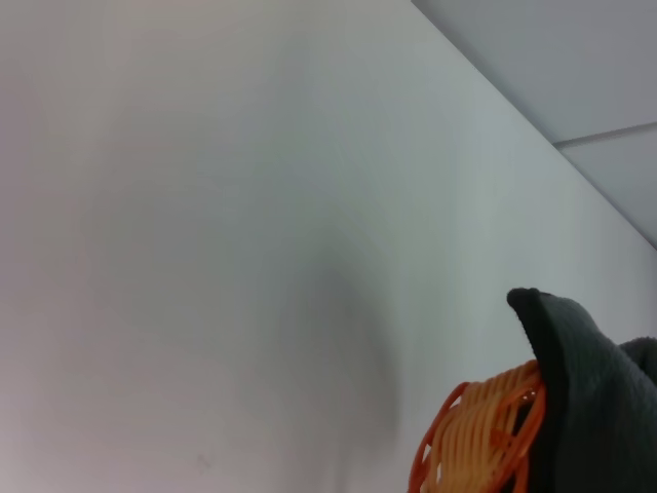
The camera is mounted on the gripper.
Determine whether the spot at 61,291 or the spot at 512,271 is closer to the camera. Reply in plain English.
Should be the spot at 61,291.
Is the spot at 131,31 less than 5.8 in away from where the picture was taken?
no
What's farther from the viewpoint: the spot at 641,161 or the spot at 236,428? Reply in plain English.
Farther: the spot at 641,161
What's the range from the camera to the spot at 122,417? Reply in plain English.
Around 10.4 in.
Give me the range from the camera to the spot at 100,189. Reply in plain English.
Depth: 10.5 in.
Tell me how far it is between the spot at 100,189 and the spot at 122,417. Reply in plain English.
Somewhere around 3.8 in.
